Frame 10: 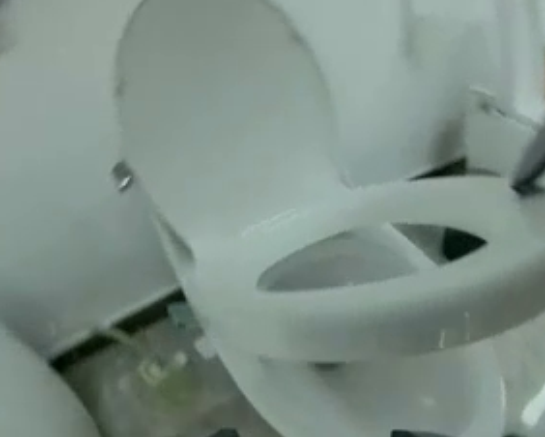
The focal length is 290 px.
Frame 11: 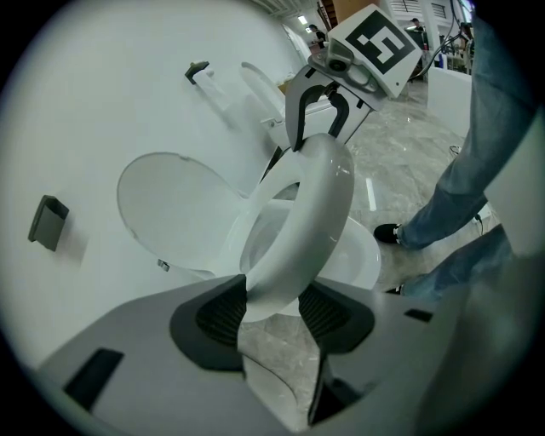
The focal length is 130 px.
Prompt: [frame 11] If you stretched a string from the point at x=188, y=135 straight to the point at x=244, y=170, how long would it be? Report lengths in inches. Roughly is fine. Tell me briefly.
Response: About 19 inches.

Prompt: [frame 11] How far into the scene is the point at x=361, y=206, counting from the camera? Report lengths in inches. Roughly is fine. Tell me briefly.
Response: The point at x=361, y=206 sits about 28 inches away.

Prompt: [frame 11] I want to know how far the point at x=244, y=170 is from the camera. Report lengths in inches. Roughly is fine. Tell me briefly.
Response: I'd estimate 39 inches.

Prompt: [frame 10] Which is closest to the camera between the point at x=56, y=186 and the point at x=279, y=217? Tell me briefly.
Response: The point at x=279, y=217 is nearer.

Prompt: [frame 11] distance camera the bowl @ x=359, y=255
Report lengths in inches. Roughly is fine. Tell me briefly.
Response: It's roughly 11 inches from the lens.

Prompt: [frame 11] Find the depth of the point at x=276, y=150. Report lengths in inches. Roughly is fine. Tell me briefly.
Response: I'd estimate 55 inches.

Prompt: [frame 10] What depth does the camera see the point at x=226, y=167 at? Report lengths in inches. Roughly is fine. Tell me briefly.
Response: Approximately 20 inches.

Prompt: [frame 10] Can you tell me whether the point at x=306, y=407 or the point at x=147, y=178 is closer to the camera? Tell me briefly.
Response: It's the point at x=306, y=407.

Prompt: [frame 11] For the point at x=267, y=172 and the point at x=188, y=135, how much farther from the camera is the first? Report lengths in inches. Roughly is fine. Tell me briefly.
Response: Around 26 inches, I think.

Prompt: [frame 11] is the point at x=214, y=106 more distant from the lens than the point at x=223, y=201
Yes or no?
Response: yes

